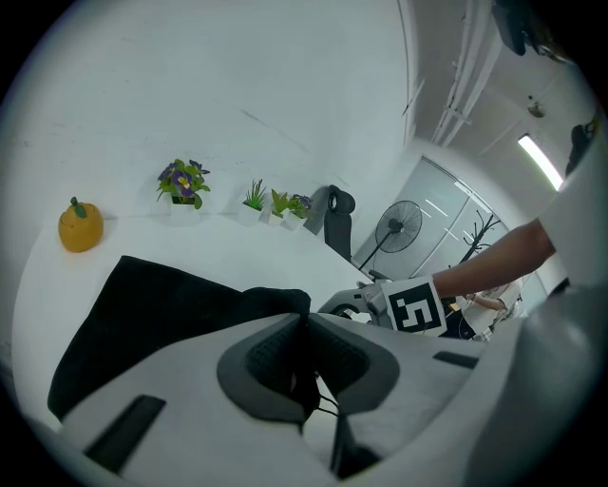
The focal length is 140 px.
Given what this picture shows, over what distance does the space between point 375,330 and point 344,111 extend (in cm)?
80.4

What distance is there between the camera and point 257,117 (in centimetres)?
31.3

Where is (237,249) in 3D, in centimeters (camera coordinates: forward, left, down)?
(35.9, 16.9, 1.7)

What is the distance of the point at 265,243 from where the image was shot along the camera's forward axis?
0.446 meters

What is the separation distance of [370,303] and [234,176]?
0.463 metres

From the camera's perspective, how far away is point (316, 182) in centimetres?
73.4

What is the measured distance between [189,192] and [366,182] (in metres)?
1.517

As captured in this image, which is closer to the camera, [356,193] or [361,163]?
[361,163]

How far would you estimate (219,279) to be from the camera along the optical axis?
0.259 m

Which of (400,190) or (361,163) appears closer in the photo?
(361,163)

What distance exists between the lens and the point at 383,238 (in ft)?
6.742

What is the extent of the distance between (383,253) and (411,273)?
2.236 ft

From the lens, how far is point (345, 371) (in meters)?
0.065

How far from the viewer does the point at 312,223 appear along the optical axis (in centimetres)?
99.3

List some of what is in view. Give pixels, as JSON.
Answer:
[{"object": "cloth bag", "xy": [142, 313]}]

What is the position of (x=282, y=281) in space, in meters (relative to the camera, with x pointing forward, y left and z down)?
(0.352, 0.050, 0.095)

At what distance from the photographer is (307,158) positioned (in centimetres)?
56.6

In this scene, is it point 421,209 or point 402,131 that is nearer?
point 402,131
